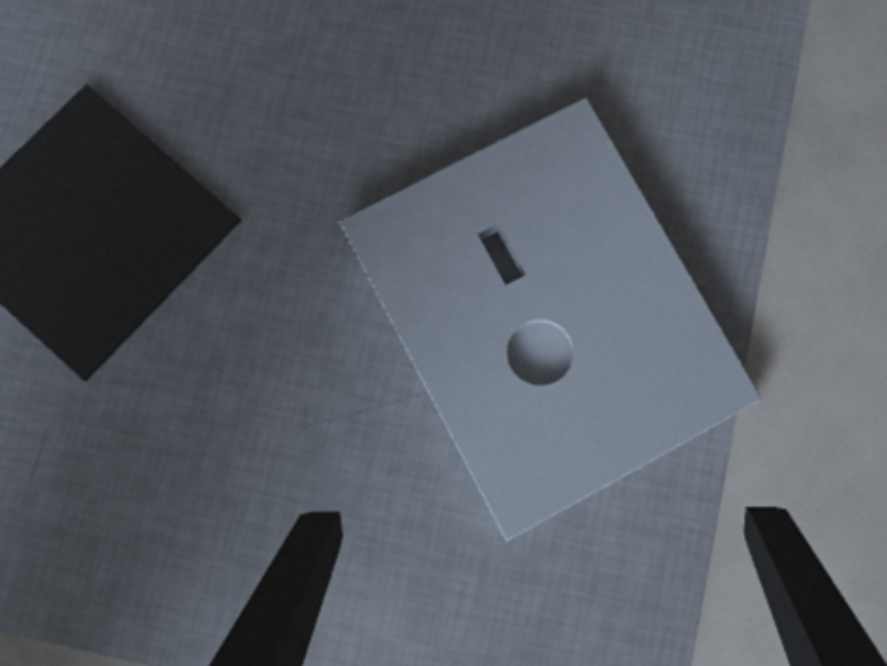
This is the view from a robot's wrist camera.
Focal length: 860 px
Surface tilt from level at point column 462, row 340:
0 deg
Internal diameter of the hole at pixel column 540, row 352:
25 mm
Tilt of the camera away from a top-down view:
10 deg
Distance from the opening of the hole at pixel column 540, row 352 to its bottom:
5 mm
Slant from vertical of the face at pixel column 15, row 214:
90 deg
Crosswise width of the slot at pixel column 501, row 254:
9 mm
